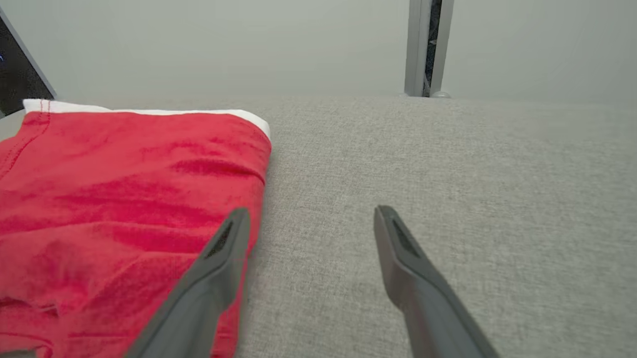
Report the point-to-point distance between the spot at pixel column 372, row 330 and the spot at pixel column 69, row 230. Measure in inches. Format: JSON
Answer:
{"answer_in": 5.2}
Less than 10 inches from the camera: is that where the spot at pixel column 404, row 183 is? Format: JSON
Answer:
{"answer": true}
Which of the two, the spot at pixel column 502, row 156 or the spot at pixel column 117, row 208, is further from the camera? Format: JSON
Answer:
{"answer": "spot at pixel column 502, row 156"}
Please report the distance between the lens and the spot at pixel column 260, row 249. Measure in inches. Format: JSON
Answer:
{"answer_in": 6.6}
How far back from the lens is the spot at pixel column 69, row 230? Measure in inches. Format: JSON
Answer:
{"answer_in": 4.7}
